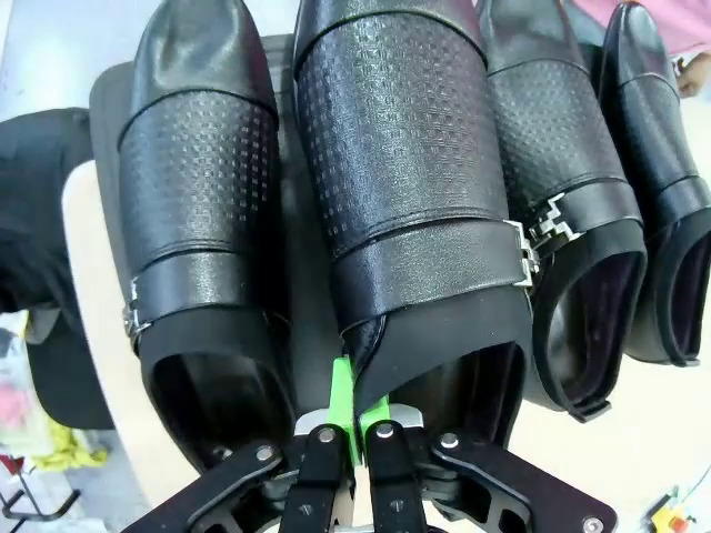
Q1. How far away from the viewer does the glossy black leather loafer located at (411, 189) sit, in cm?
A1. approximately 11.4 centimetres

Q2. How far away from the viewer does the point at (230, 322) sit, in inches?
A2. approximately 5.9 inches

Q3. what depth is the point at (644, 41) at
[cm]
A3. approximately 20.2 centimetres

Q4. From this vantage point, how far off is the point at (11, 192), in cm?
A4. approximately 41.6 centimetres

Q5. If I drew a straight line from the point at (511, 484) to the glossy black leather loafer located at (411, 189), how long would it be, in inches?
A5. approximately 3.3 inches

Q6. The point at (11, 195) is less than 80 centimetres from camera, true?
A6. yep

